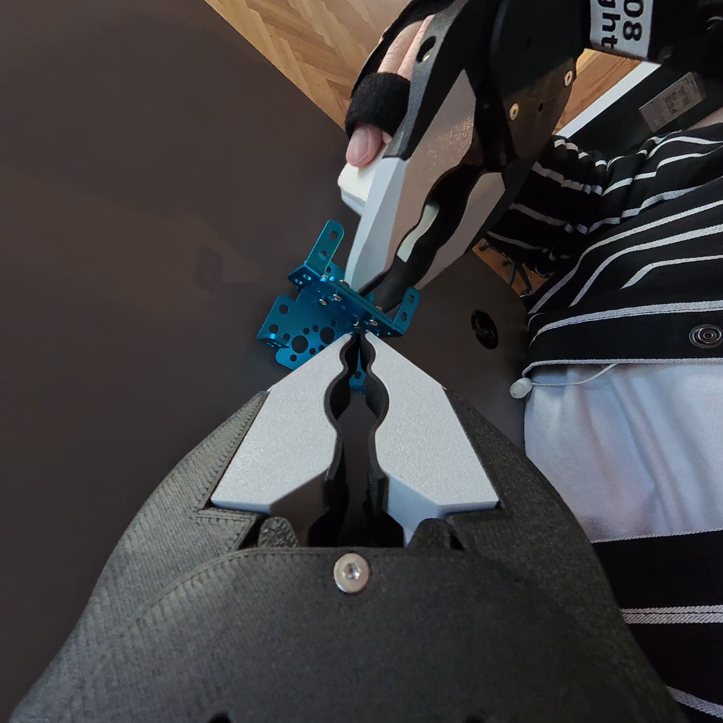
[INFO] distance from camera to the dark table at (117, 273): 11 cm
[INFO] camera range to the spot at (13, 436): 9 cm
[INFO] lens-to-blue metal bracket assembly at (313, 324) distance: 14 cm
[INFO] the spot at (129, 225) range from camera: 12 cm
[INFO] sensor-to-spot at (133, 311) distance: 11 cm
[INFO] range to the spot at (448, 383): 21 cm
